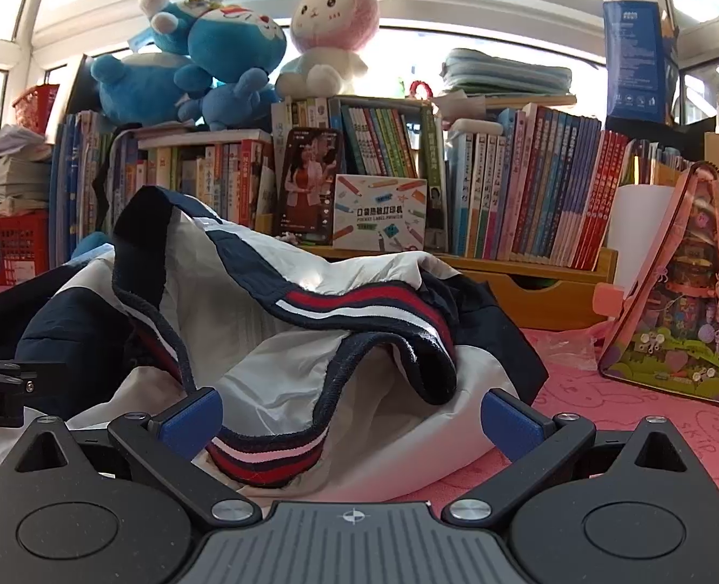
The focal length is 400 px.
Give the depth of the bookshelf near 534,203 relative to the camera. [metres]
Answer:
0.52
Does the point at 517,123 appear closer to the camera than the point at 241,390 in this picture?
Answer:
nope
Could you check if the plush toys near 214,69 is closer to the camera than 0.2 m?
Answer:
nope
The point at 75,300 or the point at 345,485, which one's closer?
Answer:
point at 345,485
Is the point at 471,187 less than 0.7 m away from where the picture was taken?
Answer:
yep
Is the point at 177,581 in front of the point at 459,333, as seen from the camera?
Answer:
yep
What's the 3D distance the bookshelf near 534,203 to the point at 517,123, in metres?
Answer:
0.12
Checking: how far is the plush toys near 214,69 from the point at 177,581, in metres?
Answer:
0.62
